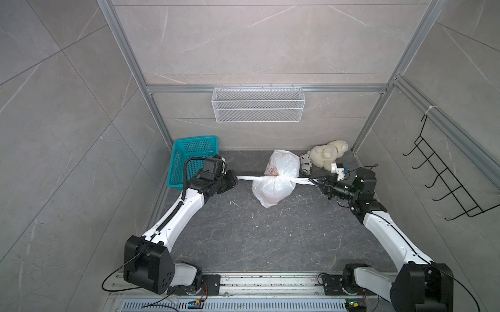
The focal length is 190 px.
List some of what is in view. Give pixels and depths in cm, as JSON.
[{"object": "black wire hook rack", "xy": [455, 188], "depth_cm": 63.8}]
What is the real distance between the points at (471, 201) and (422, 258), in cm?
35.2
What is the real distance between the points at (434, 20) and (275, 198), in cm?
91.0
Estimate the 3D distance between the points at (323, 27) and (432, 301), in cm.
92.3
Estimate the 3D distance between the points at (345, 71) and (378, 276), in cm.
83.9
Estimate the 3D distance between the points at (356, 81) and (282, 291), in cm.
99.7
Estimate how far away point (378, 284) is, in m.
0.534
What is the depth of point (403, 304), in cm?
41.7
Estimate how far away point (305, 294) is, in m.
0.742
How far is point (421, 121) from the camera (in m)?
0.742
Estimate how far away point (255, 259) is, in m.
0.819
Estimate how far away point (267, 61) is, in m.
0.842
